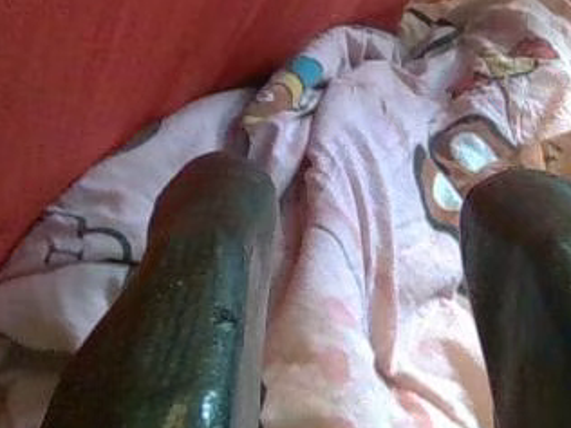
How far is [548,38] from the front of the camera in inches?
27.84

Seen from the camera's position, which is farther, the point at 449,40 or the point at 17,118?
the point at 449,40

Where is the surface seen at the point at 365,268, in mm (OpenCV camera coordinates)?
(47, 32, 430)

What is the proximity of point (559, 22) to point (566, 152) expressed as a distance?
0.758 ft

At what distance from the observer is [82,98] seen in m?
0.33

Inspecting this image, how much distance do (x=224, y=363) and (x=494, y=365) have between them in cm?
4.4

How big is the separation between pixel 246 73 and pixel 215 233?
475 mm

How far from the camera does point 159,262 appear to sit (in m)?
0.07

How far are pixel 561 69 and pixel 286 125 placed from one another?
1.072 feet

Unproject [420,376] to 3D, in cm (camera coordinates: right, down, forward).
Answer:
(7.6, 9.2, 41.7)

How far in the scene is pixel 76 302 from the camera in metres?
0.39

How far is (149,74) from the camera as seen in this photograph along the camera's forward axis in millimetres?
387

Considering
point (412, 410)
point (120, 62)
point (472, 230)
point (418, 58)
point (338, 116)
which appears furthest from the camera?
point (418, 58)

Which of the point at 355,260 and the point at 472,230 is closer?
the point at 472,230

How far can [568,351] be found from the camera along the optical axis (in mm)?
66

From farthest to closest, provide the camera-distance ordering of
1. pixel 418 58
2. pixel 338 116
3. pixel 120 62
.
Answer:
pixel 418 58, pixel 338 116, pixel 120 62

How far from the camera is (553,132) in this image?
0.60 meters

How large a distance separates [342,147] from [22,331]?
223mm

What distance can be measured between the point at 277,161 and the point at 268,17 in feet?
0.32

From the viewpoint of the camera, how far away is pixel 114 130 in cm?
40.9

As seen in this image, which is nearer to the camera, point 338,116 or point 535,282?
point 535,282

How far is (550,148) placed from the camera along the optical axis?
0.58 metres

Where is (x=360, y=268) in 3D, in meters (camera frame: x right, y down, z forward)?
(0.042, 0.031, 0.416)
